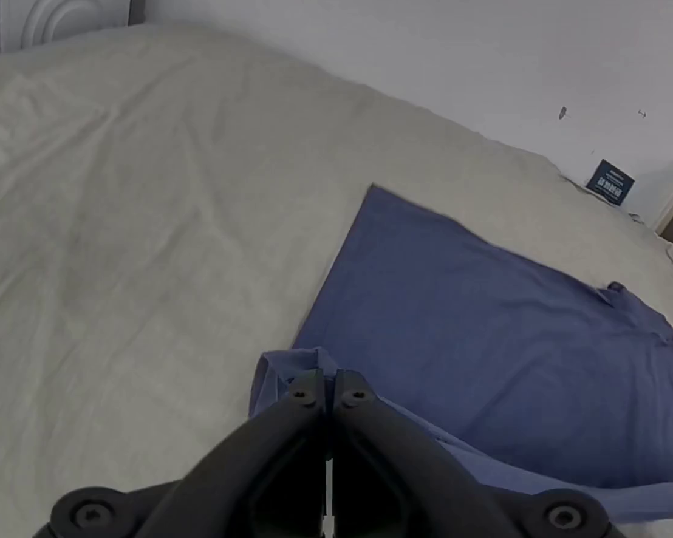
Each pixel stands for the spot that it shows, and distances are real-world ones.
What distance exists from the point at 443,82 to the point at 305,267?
0.893 metres

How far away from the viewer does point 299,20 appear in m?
0.910

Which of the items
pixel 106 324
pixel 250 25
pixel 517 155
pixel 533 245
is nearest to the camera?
pixel 106 324

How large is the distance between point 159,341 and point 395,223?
1.019 feet

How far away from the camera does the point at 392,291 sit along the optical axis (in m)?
0.357

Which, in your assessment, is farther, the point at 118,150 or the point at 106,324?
the point at 118,150

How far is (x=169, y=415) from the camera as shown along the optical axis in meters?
0.214

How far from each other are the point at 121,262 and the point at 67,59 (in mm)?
646

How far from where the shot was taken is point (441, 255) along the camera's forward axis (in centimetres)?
42.0

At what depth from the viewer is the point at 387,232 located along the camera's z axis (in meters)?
0.418

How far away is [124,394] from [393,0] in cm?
111.7

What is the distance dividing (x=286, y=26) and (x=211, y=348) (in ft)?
3.584

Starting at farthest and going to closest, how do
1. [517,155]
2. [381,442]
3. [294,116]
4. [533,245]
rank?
[517,155] > [294,116] > [533,245] > [381,442]

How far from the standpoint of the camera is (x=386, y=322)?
328mm

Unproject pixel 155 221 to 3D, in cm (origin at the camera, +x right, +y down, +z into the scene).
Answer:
(-18.7, -4.5, 32.1)

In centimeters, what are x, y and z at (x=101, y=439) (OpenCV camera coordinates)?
(-15.8, 12.3, 18.3)

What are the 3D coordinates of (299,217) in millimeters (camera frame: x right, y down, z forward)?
(-43, -59, 391)

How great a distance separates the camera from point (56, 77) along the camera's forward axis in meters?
0.450

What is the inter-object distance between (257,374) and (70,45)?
3.085ft

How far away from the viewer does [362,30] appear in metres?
0.887

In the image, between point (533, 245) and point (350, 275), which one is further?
point (533, 245)

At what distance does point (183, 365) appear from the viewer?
243 mm

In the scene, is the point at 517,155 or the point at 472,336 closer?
the point at 472,336
